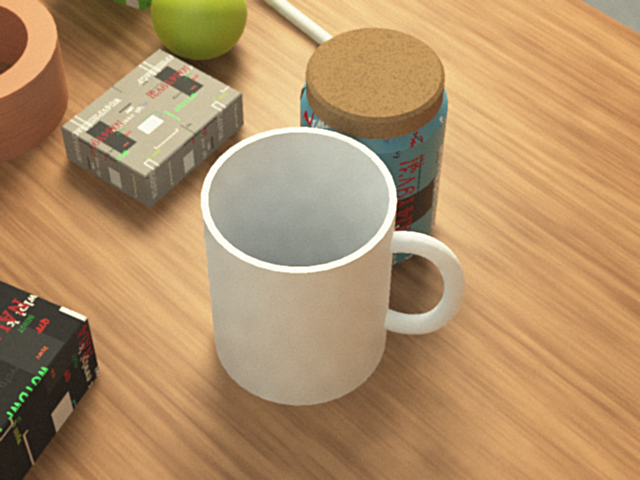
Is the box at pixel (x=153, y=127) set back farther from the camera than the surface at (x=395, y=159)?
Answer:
yes
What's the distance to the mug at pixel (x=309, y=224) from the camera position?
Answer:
~66.8 centimeters
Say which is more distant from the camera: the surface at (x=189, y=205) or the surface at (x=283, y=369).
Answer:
the surface at (x=189, y=205)
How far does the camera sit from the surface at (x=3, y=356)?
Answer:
~60.1 centimeters
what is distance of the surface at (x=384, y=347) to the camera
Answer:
~66.3 centimeters
